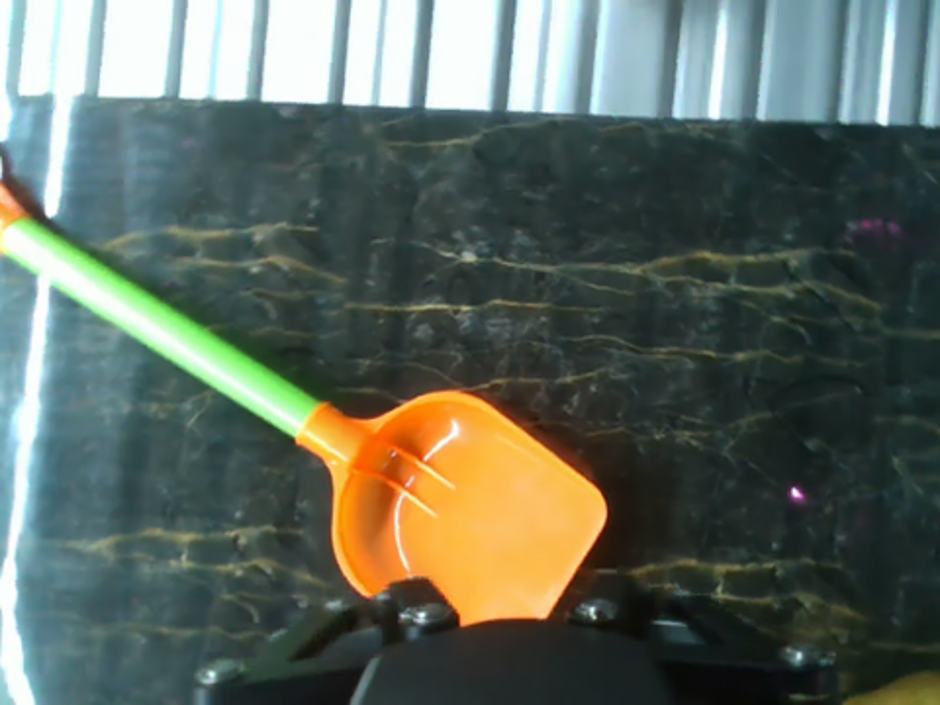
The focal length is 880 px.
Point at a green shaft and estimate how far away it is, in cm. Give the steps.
Location: (120, 302)
Edges: (6, 229), (304, 418)
Size in pixels = sqrt((304 - 6)**2 + (418 - 229)**2) = 353 px
True size ~ 16.7 cm
Depth = focal length * true size / size in pixels = 880 * 16.7 / 353 = 41.6 cm
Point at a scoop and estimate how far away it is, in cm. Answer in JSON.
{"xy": [465, 510], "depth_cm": 42.3}
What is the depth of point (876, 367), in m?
0.425
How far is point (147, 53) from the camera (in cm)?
43.6
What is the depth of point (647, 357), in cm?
42.7
